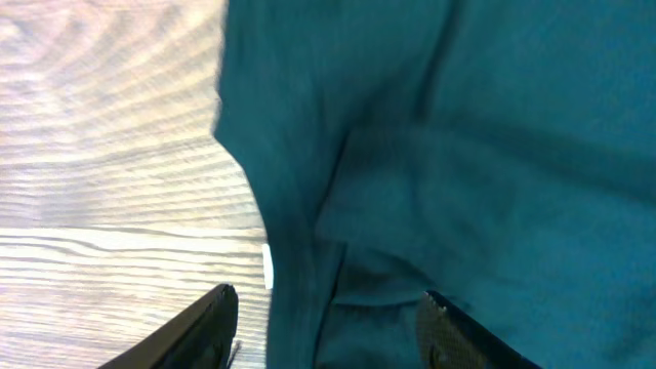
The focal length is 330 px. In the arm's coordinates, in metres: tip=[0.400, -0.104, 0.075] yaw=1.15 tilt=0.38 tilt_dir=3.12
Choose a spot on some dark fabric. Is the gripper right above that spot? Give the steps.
Dark fabric: pixel (436, 129)
Spot straight below the gripper: (351, 234)
Offset right in the image ≈ 0.040 m
Offset up in the image ≈ 0.053 m
Image right, in the arm's axes = (cos(yaw), sin(yaw)) = (cos(1.15), sin(1.15)) = (0.408, 0.913)
Image up, in the arm's axes = (-sin(yaw), cos(yaw)) = (-0.913, 0.408)
Move = offset right × image right + offset up × image up = 0.040 × (0.408, 0.913) + 0.053 × (-0.913, 0.408) = (-0.032, 0.058) m
New position = tip + move = (0.400, -0.104) + (-0.032, 0.058) = (0.368, -0.046) m
Distance to move = √((-0.032)² + 0.058²) = 0.066 m
Lined up (within 0.02 m)? 0.066 ≥ 0.02, so no
